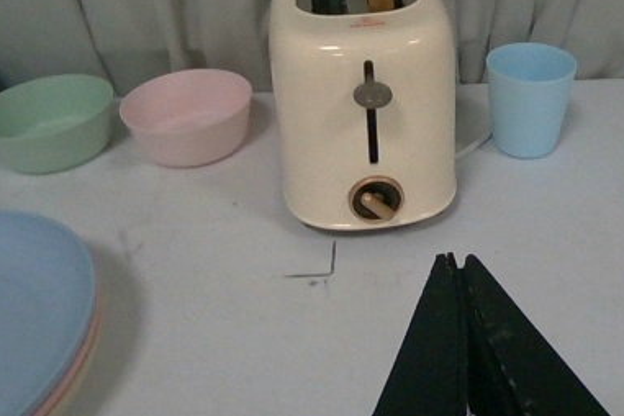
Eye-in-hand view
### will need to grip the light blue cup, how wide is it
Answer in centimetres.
6 cm

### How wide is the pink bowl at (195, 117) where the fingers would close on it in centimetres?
11 cm

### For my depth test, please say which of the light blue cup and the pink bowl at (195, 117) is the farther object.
the pink bowl

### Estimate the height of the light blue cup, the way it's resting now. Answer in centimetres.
8 cm

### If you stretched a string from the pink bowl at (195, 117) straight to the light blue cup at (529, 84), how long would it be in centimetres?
32 cm

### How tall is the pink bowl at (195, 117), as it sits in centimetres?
5 cm

